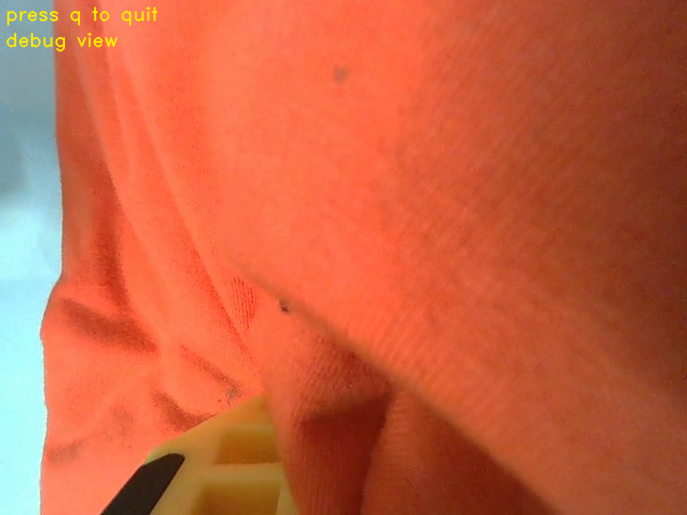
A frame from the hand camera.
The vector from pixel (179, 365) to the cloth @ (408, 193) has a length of 0.086 m.
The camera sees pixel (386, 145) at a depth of 0.055 m.
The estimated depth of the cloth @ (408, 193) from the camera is 0.054 m.
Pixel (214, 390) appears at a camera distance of 0.109 m.
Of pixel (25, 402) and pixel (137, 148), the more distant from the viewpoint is pixel (25, 402).
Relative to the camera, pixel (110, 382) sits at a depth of 0.124 m.
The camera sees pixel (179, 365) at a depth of 0.113 m.
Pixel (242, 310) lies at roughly 0.090 m from the camera.
